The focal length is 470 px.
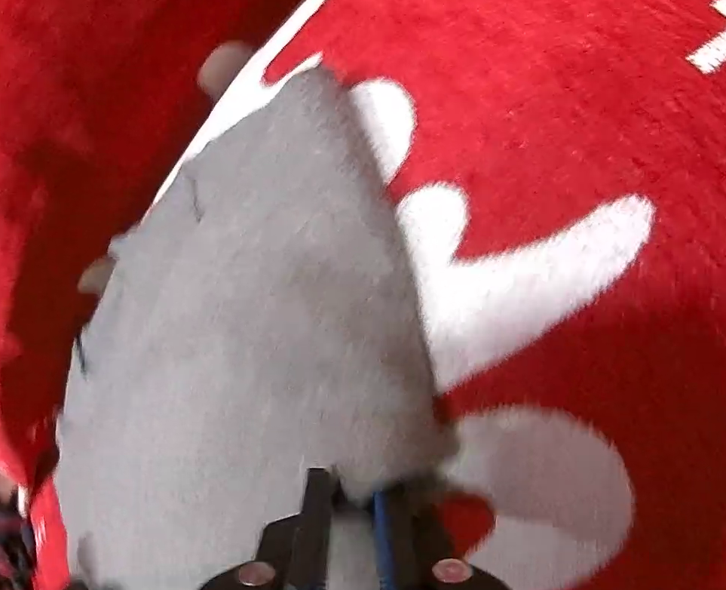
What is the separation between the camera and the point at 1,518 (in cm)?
53.8

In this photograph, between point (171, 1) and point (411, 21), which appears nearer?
point (411, 21)

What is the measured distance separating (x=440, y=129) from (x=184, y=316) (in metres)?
0.131

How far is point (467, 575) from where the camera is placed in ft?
0.228

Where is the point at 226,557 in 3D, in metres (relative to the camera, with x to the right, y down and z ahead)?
(-0.050, 0.093, 0.144)

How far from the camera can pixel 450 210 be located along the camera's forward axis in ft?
0.399

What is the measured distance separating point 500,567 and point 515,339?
55mm

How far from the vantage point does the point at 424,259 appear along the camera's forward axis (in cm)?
12.4

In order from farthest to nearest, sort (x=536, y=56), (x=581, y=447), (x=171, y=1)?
(x=171, y=1) → (x=536, y=56) → (x=581, y=447)

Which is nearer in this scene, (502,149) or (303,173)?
(502,149)

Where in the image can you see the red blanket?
[662, 229]

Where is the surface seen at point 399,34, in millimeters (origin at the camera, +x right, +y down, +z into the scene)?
(13, -92, 146)

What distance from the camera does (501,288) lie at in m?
0.109

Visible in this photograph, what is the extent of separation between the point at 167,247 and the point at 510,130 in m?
0.174

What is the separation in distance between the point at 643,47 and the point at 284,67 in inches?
5.77

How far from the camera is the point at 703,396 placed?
7.5 cm

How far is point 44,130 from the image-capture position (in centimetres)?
19.4

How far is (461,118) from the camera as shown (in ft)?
0.408
